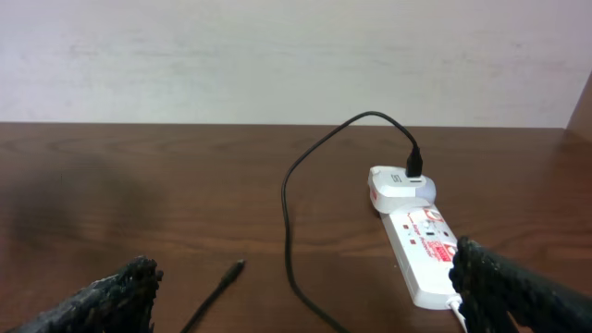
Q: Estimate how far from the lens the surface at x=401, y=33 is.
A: about 51.8 cm
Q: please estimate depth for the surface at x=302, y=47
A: about 53.7 cm
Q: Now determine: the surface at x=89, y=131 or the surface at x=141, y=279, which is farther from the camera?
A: the surface at x=89, y=131
